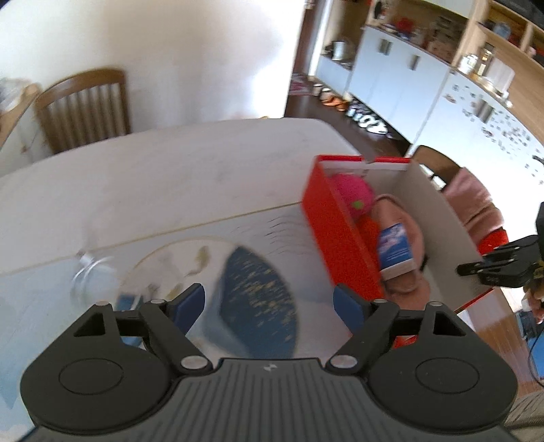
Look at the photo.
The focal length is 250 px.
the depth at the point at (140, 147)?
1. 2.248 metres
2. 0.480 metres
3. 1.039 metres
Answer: 2.
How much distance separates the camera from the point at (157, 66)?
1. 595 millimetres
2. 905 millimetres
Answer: 2.
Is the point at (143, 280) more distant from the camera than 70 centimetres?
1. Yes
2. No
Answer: 2.
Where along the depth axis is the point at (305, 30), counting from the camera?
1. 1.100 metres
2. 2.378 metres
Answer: 2.
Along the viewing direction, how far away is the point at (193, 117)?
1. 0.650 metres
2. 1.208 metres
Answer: 2.
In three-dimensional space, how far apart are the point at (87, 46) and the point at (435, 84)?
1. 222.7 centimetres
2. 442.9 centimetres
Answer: 1.
